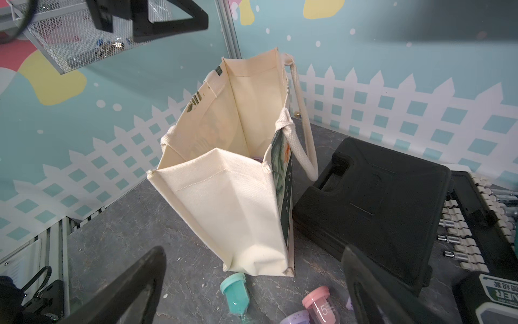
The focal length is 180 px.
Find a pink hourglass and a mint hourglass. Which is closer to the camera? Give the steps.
Pink hourglass: at (322, 307), depth ≈ 25.0 cm
Mint hourglass: at (235, 288), depth ≈ 29.1 cm
Depths: 25.0 < 29.1
Closer to the camera: pink hourglass
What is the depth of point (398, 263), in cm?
24.3
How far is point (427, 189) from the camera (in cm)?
30.2
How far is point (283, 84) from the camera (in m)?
0.295
